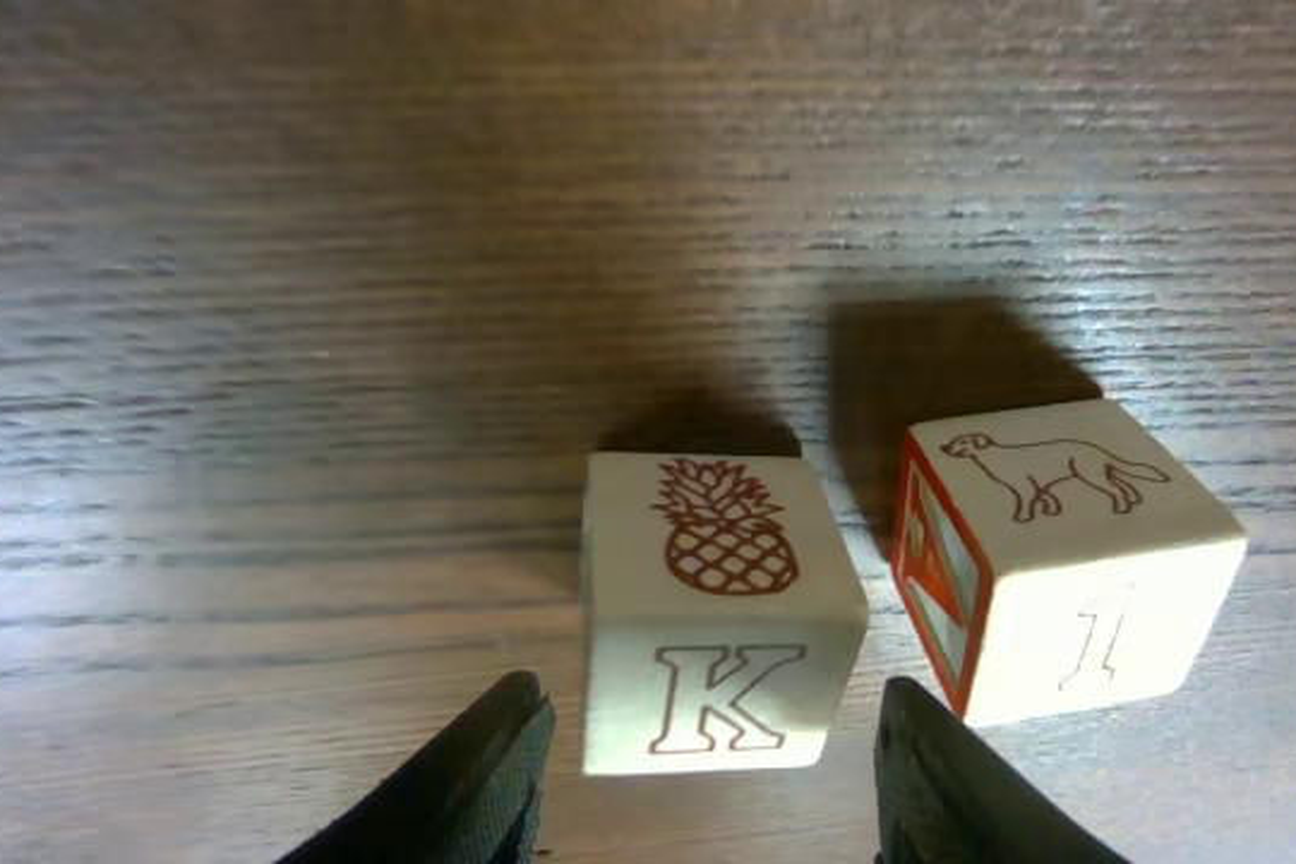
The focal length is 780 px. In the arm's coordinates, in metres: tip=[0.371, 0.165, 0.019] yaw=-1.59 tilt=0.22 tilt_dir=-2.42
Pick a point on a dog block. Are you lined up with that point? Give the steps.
Dog block: at (1074, 565)
Where the gripper would land: (704, 715)
Gap right in the image ≈ 0.041 m
Gap up in the image ≈ 0.022 m
Image right, in the arm's axes = (cos(yaw), sin(yaw)) = (cos(-1.59), sin(-1.59)) = (-0.019, -1.000)
Image up, in the arm's axes = (-sin(yaw), cos(yaw)) = (1.000, -0.019)
Move = gap right × image right + gap up × image up = 0.041 × (-0.019, -1.000) + 0.022 × (1.000, -0.019) = (0.021, -0.041) m
Goal = tip + move = (0.371, 0.165) + (0.021, -0.041) = (0.392, 0.124) m
Length of the move = √(0.021² + (-0.041)²) = 0.046 m
Lined up (within 0.02 m)? 0.046 ≥ 0.02, so no
